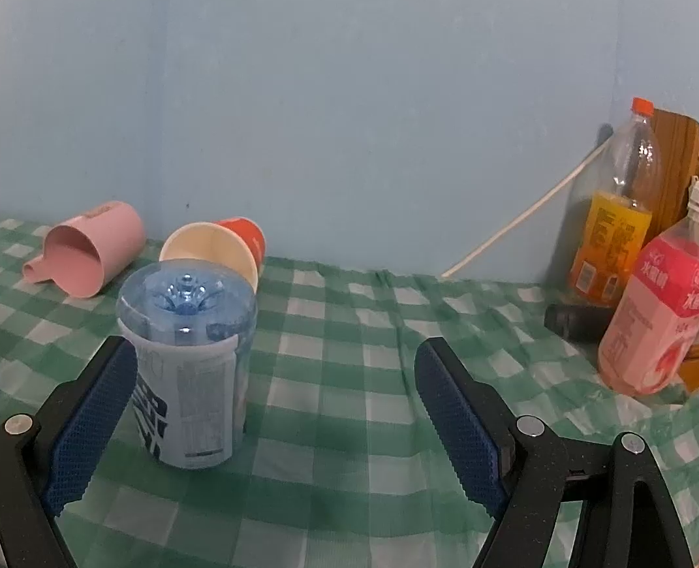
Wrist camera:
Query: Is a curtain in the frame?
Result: no
